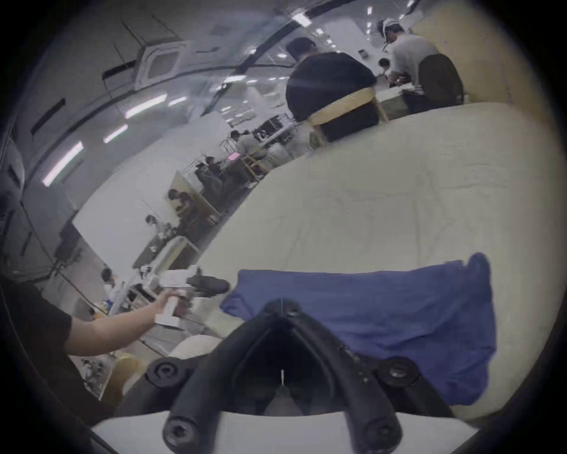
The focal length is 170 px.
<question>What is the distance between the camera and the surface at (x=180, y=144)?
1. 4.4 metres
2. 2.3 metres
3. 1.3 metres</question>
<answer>1. 4.4 metres</answer>
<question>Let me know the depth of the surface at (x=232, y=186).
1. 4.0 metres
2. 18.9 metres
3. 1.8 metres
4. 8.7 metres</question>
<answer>1. 4.0 metres</answer>
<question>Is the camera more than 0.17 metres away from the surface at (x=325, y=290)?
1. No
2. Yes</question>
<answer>2. Yes</answer>
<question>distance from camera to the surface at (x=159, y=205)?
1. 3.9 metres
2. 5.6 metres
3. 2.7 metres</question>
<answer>1. 3.9 metres</answer>
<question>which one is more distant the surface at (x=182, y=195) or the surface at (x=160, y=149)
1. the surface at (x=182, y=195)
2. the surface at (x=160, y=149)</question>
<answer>2. the surface at (x=160, y=149)</answer>
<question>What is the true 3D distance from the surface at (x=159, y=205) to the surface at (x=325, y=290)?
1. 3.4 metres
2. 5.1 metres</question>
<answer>2. 5.1 metres</answer>
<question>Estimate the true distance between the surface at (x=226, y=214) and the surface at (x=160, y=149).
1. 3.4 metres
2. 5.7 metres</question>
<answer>1. 3.4 metres</answer>
